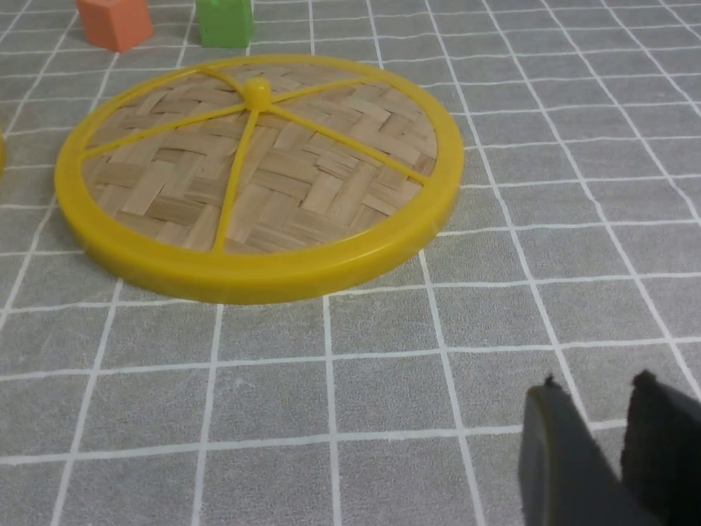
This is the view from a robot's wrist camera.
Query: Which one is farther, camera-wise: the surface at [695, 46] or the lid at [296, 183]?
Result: The surface at [695, 46], I'd say.
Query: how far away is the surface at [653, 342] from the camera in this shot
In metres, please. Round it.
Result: Depth: 0.28 metres.
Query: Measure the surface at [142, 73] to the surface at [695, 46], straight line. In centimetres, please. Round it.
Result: Close to 40 centimetres.
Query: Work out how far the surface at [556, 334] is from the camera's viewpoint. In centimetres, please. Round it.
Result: 28 centimetres.
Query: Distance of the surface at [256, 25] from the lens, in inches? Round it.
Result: It's roughly 21 inches from the lens.
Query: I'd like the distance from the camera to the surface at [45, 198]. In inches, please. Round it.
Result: Depth: 14 inches.
